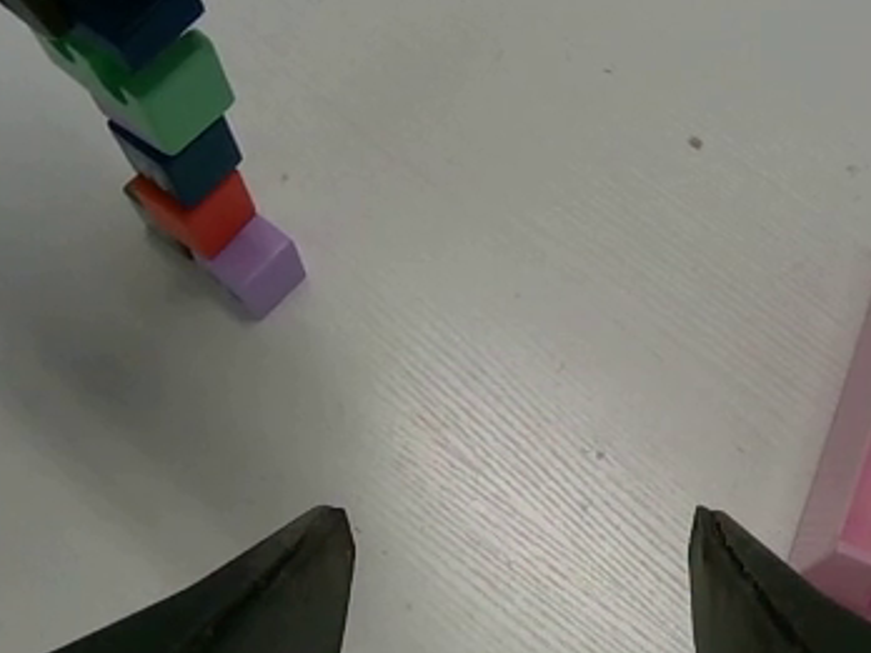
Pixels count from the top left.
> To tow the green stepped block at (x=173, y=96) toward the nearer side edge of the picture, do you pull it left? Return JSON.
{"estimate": "yes"}
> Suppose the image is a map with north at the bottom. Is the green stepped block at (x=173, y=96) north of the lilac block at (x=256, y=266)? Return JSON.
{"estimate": "no"}
